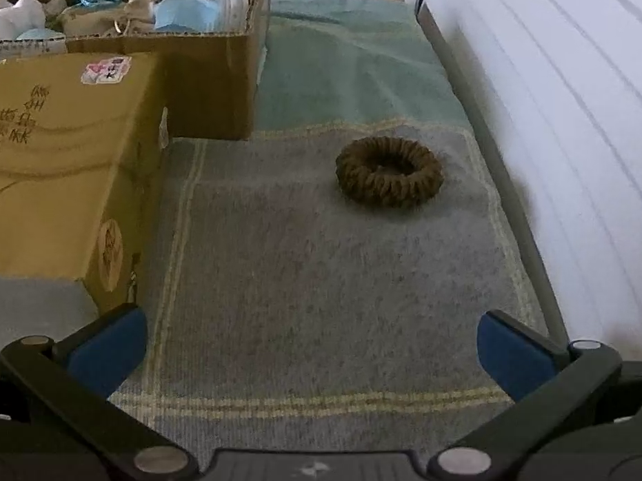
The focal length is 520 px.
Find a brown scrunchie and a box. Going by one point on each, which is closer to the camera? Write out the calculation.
Brown scrunchie: pixel (375, 169), depth: about 22.8 cm
Box: pixel (15, 229), depth: about 13.8 cm
Comparison: 13.8 < 22.8
Closer to the camera: box
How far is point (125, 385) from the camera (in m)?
0.165
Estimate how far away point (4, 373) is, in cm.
7.5
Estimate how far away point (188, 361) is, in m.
0.174
